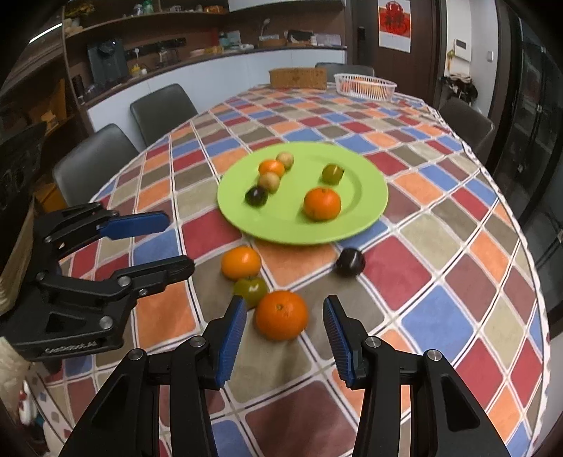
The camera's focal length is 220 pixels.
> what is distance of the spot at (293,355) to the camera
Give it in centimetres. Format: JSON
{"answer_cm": 15.5}
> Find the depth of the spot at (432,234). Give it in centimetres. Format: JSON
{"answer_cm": 22.1}
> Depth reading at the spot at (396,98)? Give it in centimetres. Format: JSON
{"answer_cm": 70.9}
